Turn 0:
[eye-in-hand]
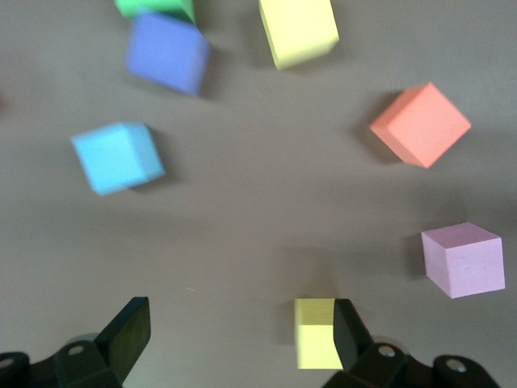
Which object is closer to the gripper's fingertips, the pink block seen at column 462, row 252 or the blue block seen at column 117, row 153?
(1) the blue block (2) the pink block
1

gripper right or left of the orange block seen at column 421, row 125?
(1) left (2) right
1

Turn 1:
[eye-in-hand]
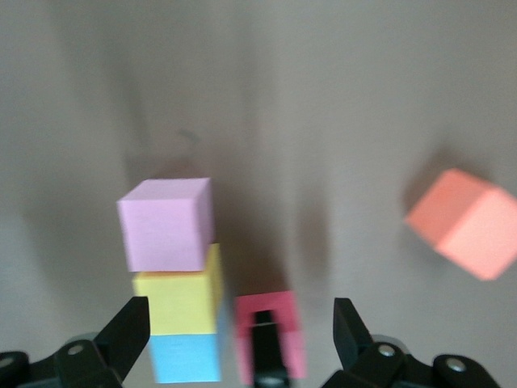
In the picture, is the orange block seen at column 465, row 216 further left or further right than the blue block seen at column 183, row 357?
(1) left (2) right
2

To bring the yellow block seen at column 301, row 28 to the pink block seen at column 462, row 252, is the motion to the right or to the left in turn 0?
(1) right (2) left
1

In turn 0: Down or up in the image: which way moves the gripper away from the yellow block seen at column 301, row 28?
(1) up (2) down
2

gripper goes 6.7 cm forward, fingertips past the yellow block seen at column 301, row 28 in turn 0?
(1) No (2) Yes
1

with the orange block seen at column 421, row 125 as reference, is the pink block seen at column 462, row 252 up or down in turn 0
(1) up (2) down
2

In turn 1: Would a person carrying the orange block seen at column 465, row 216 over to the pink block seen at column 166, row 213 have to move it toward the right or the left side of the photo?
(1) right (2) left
2

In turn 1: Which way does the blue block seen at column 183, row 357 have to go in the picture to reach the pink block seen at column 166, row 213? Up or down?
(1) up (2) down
1

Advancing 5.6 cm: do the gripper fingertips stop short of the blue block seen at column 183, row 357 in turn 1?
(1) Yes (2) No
1

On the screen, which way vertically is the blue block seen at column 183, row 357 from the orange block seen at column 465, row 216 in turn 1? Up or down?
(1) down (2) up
1

